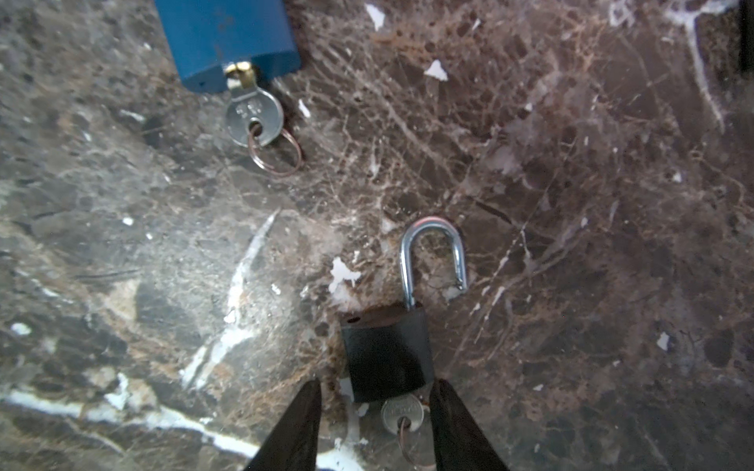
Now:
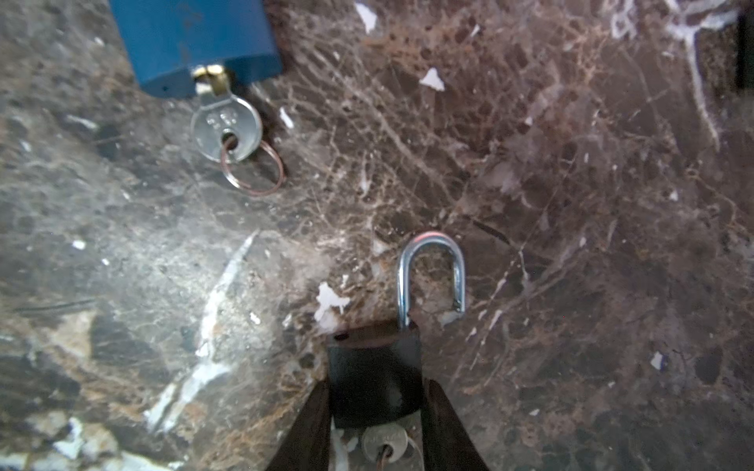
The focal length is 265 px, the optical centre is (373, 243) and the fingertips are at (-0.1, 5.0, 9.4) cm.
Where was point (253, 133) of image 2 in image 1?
[276, 121]
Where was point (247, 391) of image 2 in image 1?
[268, 355]
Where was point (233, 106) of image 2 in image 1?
[259, 97]
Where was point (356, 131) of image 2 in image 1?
[366, 119]
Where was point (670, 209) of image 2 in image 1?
[673, 190]
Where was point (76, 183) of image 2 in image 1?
[127, 168]
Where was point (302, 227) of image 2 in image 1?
[317, 207]
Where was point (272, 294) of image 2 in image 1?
[291, 267]
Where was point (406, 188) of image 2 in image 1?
[412, 171]
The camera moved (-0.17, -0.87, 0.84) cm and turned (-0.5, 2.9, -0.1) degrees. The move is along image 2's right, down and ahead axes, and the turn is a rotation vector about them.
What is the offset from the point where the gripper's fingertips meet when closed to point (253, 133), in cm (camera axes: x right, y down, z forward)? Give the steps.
Same point in image 1: (276, 121)
Lens distortion: small, but non-square pixels can throw off triangulation
Depth by eye ~ 7.7 cm
Right of the camera ~ -3.5 cm
Down from the camera ~ -3.0 cm
Offset = (right, down, depth) - fingertips = (-3.5, -3.0, 7.7) - (-0.1, 5.0, 9.4) = (-3.4, -8.0, -1.7) cm
Would the fingertips close on that exact spot? no
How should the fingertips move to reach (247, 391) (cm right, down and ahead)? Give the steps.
Same point in image 1: (268, 355)
Lens distortion: small
With the camera's turn undone = (268, 355) rotated by (0.5, -2.9, 0.1) degrees = (252, 354)
Shift in y = 354 - 391 = -37 px
Pixels from centre = 354 - 243 = 111 px
Depth = (focal length * move down - pixels from centre * move ahead) / shift = (265 * (-0.87) - 111 * 0.84) / (-37) = (-230.55 - 93.24) / (-37) = -323.79 / (-37) = 8.8 cm
Right of the camera ~ -4.2 cm
Down from the camera ~ 4.6 cm
Offset = (right, down, depth) - fingertips = (-4.2, 4.6, 8.8) - (-0.1, 5.0, 9.4) = (-4.1, -0.4, -0.6) cm
Would the fingertips close on that exact spot? maybe
